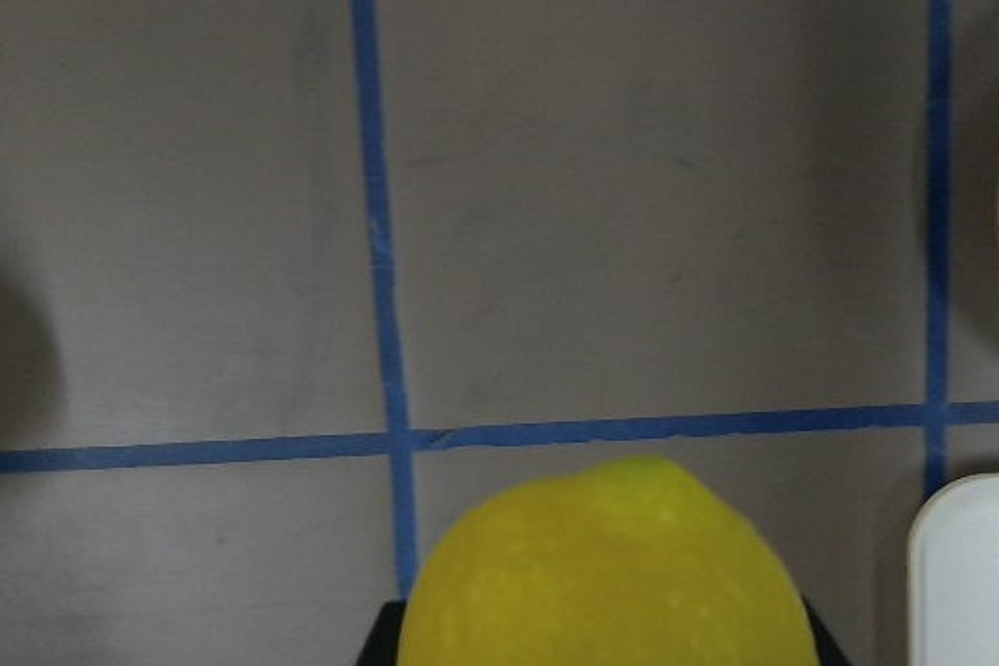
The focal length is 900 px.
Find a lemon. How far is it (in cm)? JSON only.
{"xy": [607, 628], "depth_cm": 11.7}
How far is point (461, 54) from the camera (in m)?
0.368
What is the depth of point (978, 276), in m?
0.388
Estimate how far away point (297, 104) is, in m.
0.369
